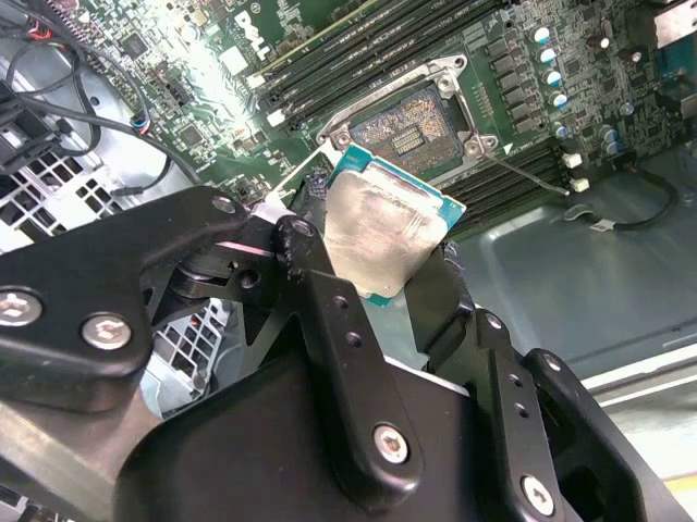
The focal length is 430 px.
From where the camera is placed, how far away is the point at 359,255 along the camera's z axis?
0.482 feet

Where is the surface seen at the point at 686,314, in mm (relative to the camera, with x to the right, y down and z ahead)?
(163, 27, 204)

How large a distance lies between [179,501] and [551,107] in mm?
291

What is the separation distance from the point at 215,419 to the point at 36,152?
229 mm

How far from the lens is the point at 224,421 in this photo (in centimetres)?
6.1

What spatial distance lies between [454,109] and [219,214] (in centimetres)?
21.1

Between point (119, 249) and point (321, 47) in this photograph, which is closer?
point (119, 249)

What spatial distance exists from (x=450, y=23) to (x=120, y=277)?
23.8 cm

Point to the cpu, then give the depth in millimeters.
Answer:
(381, 231), 143 millimeters

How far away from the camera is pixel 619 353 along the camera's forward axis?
205mm

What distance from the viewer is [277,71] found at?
0.826 ft

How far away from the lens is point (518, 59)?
0.25 meters

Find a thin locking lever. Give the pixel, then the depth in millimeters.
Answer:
[525, 175], 291 millimeters

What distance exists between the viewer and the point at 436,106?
266mm

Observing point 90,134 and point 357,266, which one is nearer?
point 357,266

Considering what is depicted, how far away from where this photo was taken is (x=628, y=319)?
21.7cm

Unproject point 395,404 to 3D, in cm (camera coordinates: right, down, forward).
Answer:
(0.8, 2.4, 7.1)

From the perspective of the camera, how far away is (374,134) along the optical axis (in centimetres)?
27.7

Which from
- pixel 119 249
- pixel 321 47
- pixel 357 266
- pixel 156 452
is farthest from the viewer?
pixel 321 47
